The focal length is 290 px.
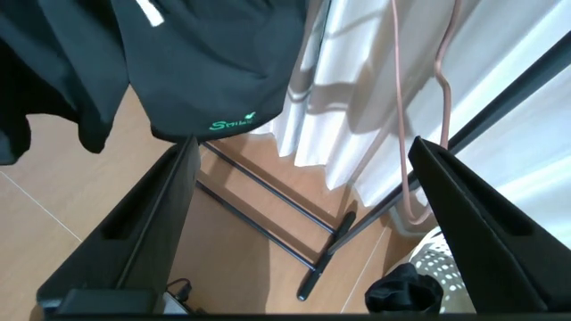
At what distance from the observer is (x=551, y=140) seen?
22.18 inches

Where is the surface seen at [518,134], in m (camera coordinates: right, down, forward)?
(0.506, -0.057, 0.614)

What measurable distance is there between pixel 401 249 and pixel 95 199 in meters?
1.27

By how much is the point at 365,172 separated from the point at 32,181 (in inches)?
53.68

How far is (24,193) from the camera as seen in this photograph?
116.4cm

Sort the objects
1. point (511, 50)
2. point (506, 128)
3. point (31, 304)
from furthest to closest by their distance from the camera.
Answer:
point (31, 304) → point (506, 128) → point (511, 50)

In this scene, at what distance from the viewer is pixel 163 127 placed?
1.662 feet

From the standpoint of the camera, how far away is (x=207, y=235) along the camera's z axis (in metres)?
1.15

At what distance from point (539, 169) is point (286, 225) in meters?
0.82

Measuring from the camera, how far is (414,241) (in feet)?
3.89

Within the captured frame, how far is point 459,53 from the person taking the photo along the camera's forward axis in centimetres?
54.5

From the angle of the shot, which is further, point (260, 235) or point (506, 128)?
point (260, 235)

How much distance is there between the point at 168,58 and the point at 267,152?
0.94 metres

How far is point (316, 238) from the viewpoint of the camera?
1168 millimetres

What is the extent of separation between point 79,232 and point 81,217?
61mm

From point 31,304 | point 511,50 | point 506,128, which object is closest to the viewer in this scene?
point 511,50

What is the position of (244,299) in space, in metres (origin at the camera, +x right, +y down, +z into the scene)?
(-0.147, 0.512, 1.057)

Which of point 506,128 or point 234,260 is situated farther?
point 234,260

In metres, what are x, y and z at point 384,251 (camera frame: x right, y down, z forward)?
(0.407, 0.368, 1.167)

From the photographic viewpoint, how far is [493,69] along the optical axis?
1.654 feet

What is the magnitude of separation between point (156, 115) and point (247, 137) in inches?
34.26

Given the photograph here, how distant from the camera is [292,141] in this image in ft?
3.82

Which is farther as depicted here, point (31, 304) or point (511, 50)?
point (31, 304)
